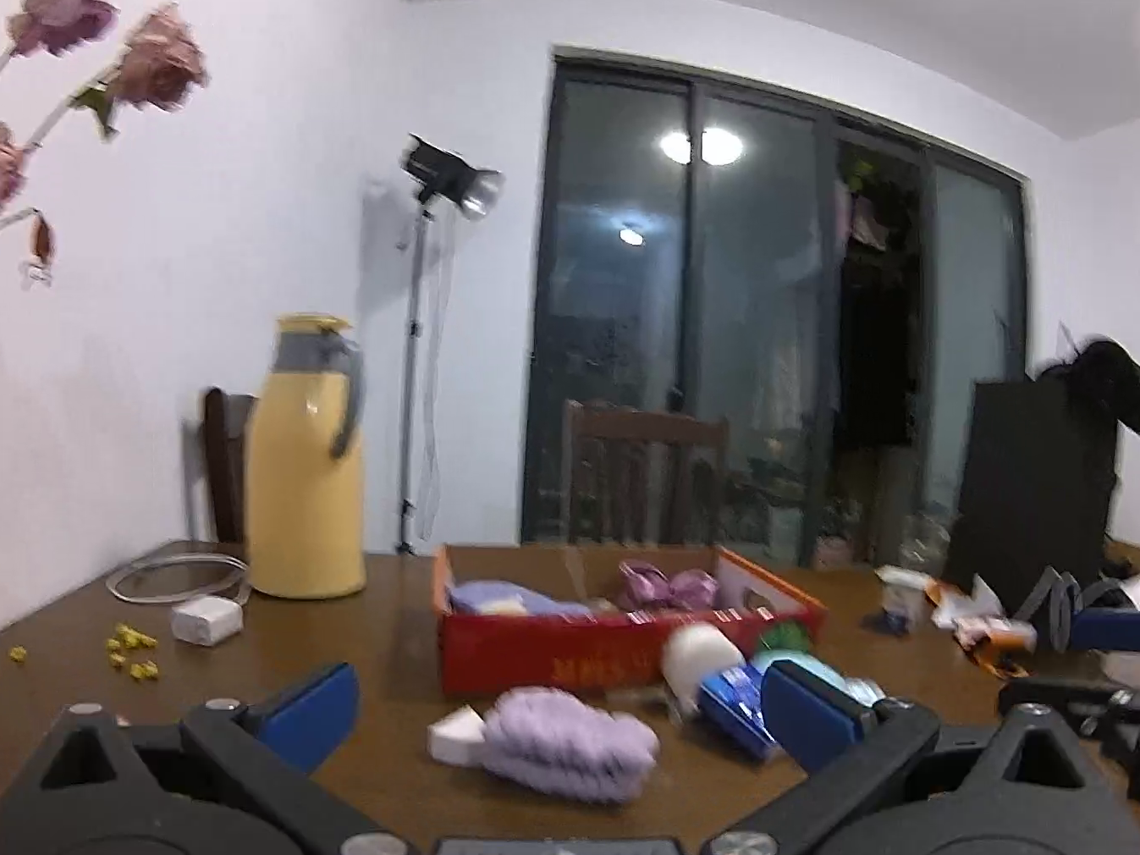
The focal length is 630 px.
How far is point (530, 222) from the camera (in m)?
2.048
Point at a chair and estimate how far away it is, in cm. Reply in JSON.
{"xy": [638, 476], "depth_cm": 176.1}
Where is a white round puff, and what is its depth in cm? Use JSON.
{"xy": [701, 653], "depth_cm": 46.3}
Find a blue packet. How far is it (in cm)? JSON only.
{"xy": [735, 700], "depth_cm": 41.6}
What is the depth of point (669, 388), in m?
2.327
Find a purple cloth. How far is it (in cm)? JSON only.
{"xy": [492, 592], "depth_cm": 61.1}
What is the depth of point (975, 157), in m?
2.119
